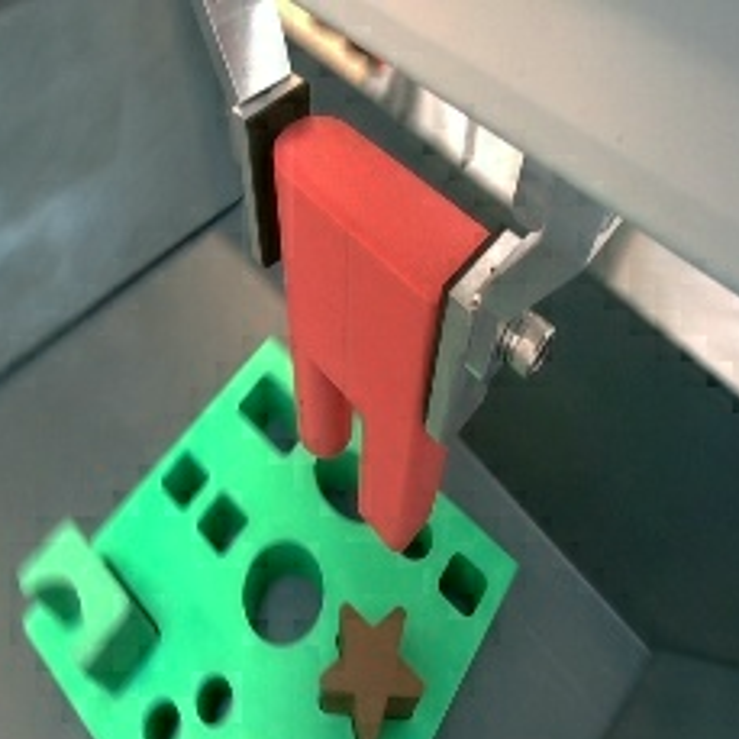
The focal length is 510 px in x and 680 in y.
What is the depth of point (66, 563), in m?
0.282
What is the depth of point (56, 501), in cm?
40.7
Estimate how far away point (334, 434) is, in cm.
20.0
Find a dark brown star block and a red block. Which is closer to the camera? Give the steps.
Dark brown star block: pixel (369, 682), depth ≈ 25.6 cm
Red block: pixel (372, 250), depth ≈ 12.0 cm
Compare the depths: 12.0 < 25.6
Closer to the camera: red block
